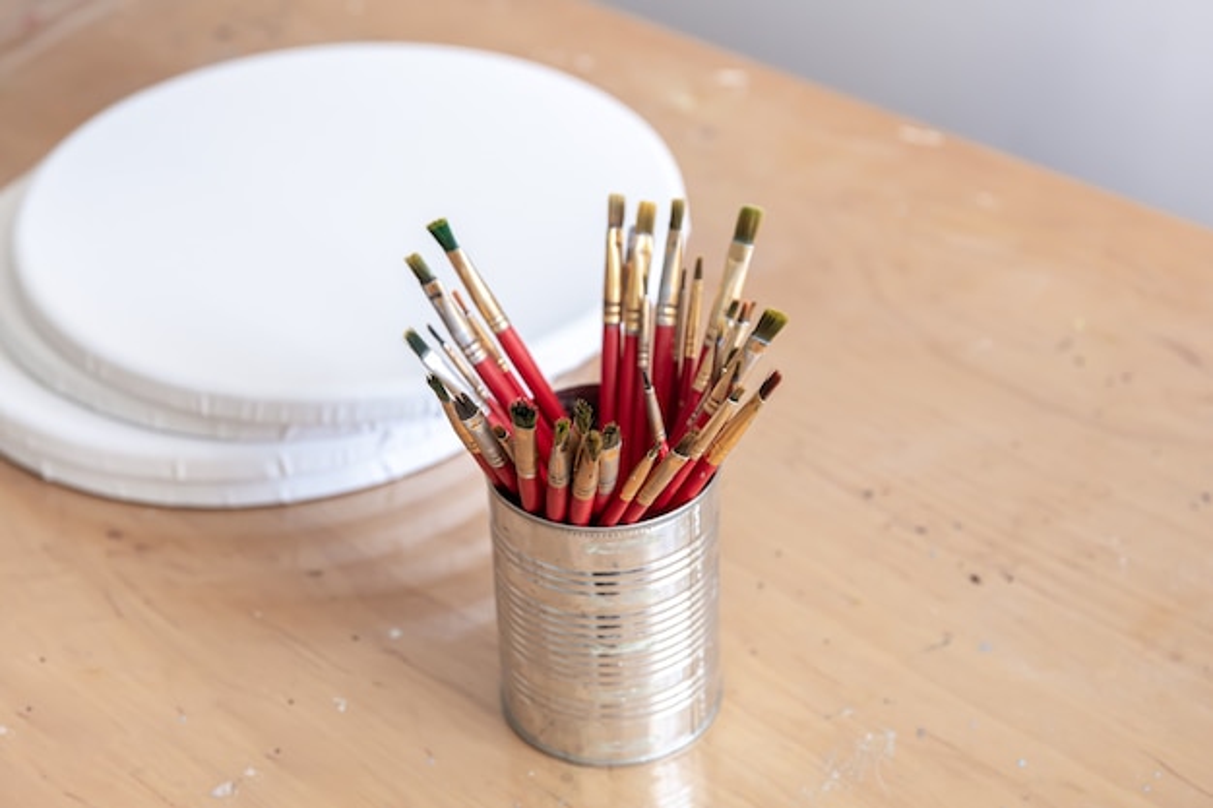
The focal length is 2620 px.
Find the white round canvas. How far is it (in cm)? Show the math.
Position in the image: (320, 229)
Edges: (18, 293), (669, 154)
Span in pixels = √((669 - 18)² + (293 - 154)²) = 666 px
Physical span ≈ 30.1 cm
Distance = focal length × physical span / span in pixels = 2620 × 30.1 / 666 = 118.4 cm
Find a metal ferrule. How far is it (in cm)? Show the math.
Position in the image: (613, 278)
Edges: (613, 324), (615, 227)
Span in pixels = √((615 - 613)² + (324 - 227)²) = 97 px
Physical span ≈ 3.4 cm
Distance = focal length × physical span / span in pixels = 2620 × 3.4 / 97 = 91.8 cm
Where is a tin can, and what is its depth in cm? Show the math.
Position in the image: (609, 630)
Edges: (599, 528), (621, 764)
Span in pixels = √((621 - 599)² + (764 - 528)²) = 237 px
Physical span ≈ 8.5 cm
Distance = focal length × physical span / span in pixels = 2620 × 8.5 / 237 = 94.0 cm
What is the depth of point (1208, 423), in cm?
110.8
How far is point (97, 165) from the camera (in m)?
1.231
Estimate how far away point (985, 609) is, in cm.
102.2
